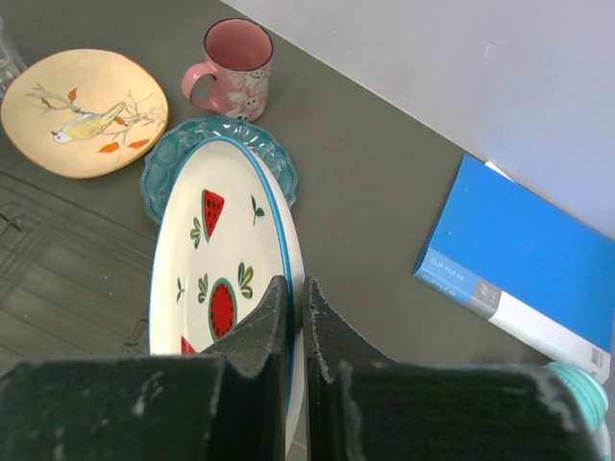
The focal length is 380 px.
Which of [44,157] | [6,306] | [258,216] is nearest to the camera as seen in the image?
[258,216]

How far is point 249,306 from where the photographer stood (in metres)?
0.192

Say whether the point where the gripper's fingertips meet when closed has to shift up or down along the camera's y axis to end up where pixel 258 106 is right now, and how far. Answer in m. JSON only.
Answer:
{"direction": "up", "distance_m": 0.206}

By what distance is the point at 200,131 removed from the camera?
533 millimetres

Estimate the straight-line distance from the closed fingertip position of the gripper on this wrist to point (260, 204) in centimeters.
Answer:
5.1

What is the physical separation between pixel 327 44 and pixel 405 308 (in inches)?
17.22

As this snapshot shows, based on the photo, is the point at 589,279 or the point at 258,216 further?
the point at 589,279

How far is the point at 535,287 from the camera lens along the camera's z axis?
563mm

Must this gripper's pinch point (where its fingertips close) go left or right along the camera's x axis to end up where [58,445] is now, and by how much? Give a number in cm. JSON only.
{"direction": "left", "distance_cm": 1.6}

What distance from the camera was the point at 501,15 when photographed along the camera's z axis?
45.2 centimetres

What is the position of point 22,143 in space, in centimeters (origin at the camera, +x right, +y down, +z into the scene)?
(-36.2, -11.5, 47.2)

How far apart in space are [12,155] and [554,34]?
0.692 meters

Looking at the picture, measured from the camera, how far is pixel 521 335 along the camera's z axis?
54.0cm

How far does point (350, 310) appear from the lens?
0.510 meters

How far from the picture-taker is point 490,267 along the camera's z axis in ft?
1.832

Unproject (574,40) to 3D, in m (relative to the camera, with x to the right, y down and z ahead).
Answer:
(0.311, -0.225, 0.435)

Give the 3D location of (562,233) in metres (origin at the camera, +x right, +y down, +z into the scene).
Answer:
(0.420, 0.000, 0.612)

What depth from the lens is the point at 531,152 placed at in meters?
0.580

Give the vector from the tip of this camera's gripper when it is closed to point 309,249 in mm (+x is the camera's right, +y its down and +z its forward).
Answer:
(7, 1, 378)

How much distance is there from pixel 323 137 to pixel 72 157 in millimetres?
353

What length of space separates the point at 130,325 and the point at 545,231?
63.0 centimetres

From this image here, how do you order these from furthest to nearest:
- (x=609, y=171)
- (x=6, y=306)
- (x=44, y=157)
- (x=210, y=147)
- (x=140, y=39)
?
(x=140, y=39) > (x=609, y=171) > (x=44, y=157) > (x=6, y=306) > (x=210, y=147)

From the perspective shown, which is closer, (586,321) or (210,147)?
(210,147)

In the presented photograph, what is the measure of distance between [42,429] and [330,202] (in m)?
0.534

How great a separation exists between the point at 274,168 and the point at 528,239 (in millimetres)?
414

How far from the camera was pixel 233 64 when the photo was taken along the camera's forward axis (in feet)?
1.693

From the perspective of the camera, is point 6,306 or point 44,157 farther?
point 44,157
